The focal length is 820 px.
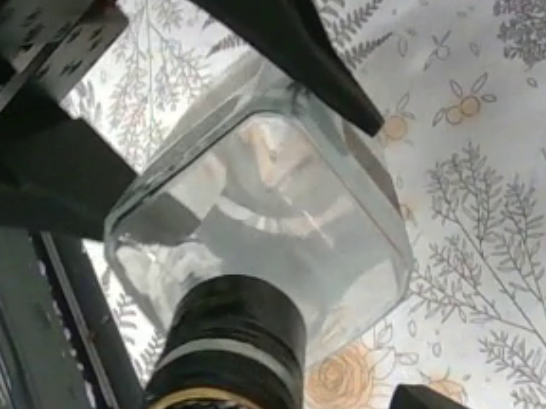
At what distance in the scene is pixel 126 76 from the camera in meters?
0.519

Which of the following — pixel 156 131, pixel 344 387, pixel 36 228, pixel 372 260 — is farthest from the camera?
pixel 156 131

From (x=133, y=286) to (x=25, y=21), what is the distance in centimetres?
7.6

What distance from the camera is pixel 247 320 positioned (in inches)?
6.71

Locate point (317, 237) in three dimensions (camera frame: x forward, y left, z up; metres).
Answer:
(0.202, -0.010, -0.008)

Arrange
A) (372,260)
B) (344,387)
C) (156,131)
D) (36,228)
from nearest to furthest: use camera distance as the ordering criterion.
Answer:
1. (372,260)
2. (36,228)
3. (344,387)
4. (156,131)

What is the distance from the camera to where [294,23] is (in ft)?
0.735

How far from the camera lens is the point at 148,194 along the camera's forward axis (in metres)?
0.220

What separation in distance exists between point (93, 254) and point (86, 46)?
272 mm

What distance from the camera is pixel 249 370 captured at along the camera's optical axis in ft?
0.500

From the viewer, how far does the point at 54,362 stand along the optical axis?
50.2cm

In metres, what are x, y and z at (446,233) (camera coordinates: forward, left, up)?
(0.406, -0.081, -0.015)

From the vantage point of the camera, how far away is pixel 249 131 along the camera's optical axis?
208mm

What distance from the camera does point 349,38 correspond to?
1.482 ft

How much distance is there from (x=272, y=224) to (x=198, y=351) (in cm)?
5.1

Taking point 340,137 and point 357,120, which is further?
point 357,120

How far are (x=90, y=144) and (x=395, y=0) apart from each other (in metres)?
0.226

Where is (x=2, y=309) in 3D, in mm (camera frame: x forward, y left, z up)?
(530, 182, -70)

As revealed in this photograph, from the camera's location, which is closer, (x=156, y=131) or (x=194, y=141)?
(x=194, y=141)

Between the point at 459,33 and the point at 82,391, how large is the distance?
0.955 feet

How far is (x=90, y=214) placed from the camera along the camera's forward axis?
24.3cm

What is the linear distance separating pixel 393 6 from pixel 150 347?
0.227 metres
